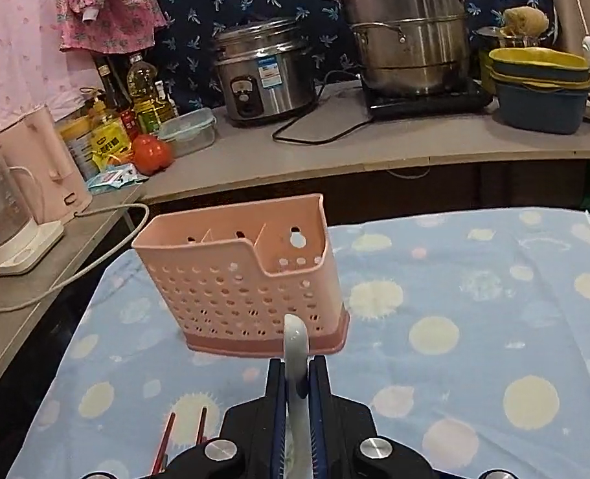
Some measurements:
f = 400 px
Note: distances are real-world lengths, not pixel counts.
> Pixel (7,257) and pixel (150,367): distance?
From pixel (7,257) to pixel (150,367) it is 0.420 m.
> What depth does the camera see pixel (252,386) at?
Looking through the camera, pixel (252,386) is about 0.381 m away.
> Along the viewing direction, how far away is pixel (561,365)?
Pixel (561,365) has a depth from the camera of 0.300 m.
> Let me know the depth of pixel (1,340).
From the lens, pixel (1,340) is about 0.448 m away.
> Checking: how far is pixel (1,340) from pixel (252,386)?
The estimated distance from pixel (252,386) to pixel (1,340) is 0.384 m.
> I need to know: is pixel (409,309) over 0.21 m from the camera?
Yes.
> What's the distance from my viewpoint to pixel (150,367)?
Pixel (150,367) lies at roughly 0.434 m from the camera.
